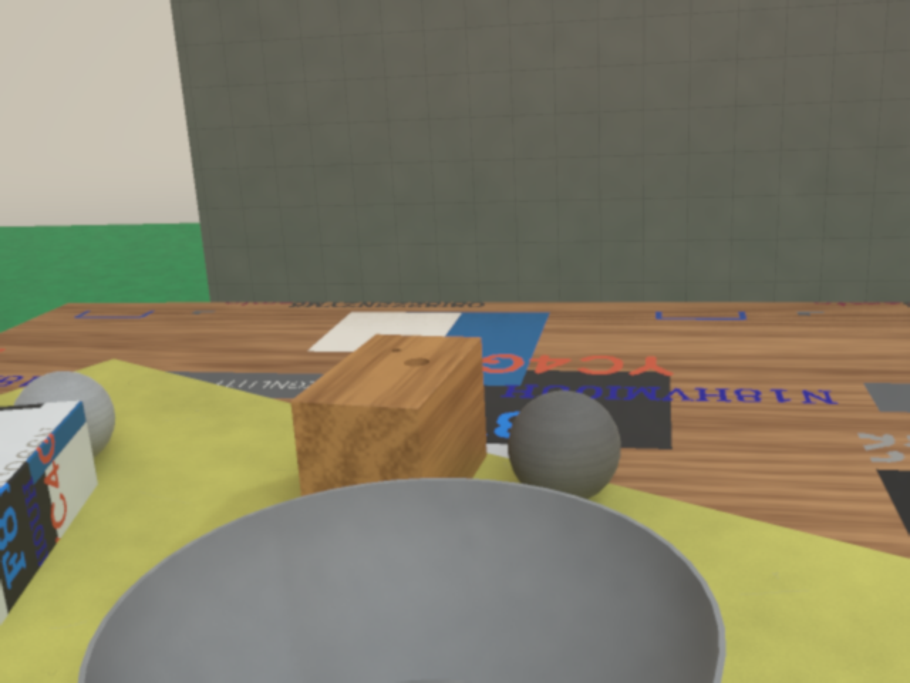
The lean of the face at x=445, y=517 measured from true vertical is 17 degrees.
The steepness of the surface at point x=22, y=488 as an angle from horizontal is 90 degrees.
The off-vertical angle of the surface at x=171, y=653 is 26 degrees.
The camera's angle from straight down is 73 degrees.
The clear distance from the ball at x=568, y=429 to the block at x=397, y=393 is 2 cm.
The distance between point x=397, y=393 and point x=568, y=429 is 6 cm.
